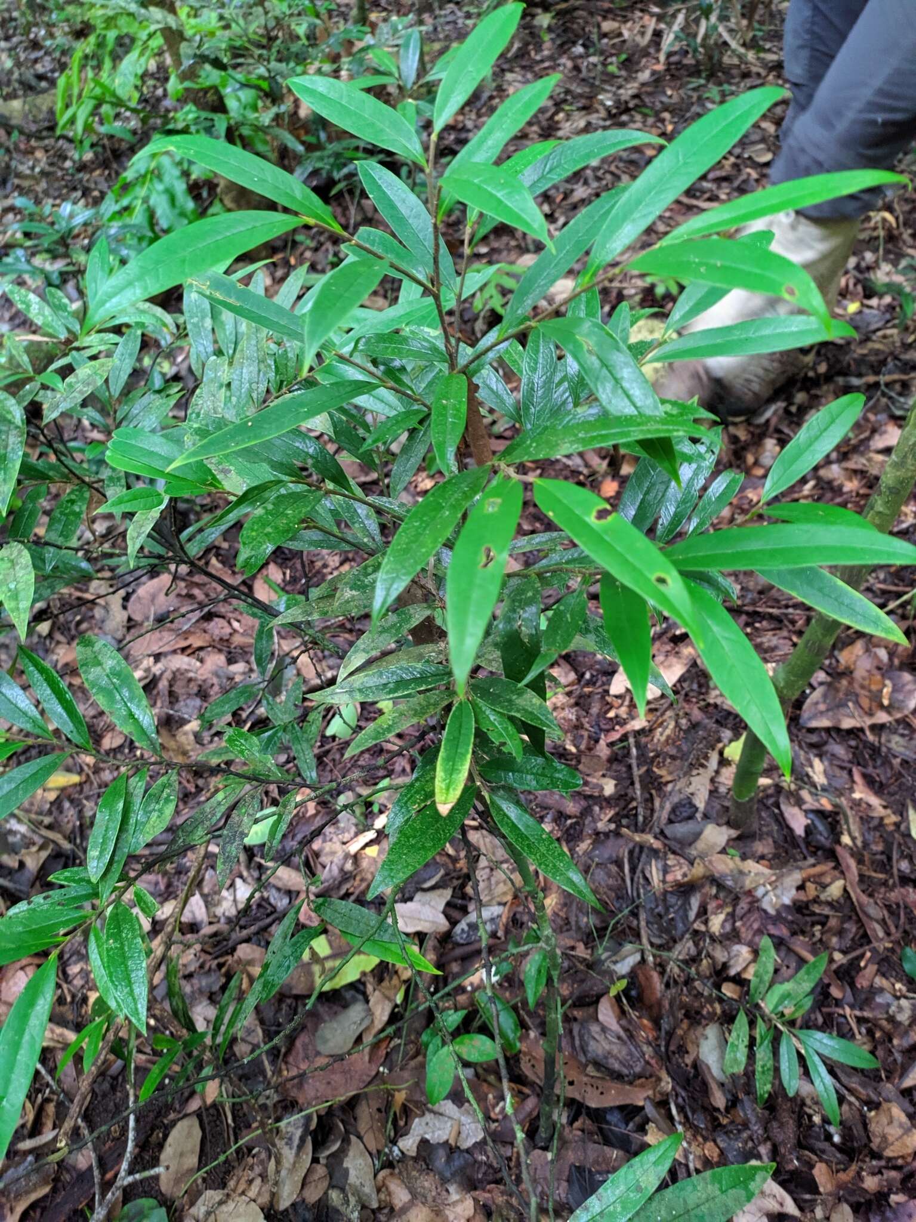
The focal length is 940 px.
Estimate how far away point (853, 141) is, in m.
0.90
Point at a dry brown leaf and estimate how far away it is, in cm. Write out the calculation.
Position in the image: (179, 1157)
Edges: (169, 1199), (191, 1116)
Span in pixels = sqrt((191 - 169)^2 + (1199 - 1116)^2) = 86 px
Real span: about 6.2 cm
Depth = focal length * real span / span in pixels = 940 * 6.2 / 86 = 67.8 cm
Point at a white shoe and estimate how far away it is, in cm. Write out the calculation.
Position in the image: (744, 307)
Edges: (702, 404), (832, 221)
Span in pixels = sqrt((832 - 702)^2 + (404 - 221)^2) = 224 px
Real span: about 25.1 cm
Depth = focal length * real span / span in pixels = 940 * 25.1 / 224 = 105.3 cm
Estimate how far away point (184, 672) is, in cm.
99.3
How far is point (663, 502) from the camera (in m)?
0.47
